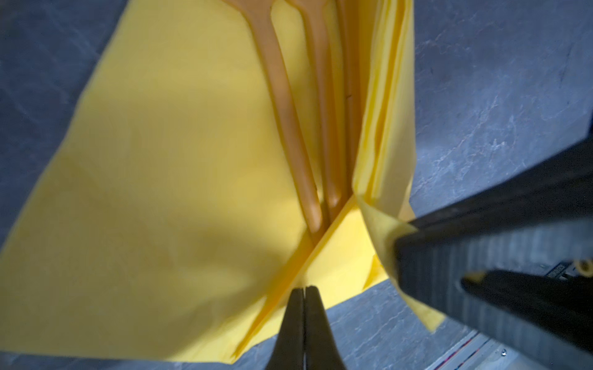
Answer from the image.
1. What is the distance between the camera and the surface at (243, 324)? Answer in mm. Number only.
101
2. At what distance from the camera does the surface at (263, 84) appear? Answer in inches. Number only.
3.3
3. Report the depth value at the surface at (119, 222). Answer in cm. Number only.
7.4
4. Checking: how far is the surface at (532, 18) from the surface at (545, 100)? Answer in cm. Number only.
7.6
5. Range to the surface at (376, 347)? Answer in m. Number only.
0.160
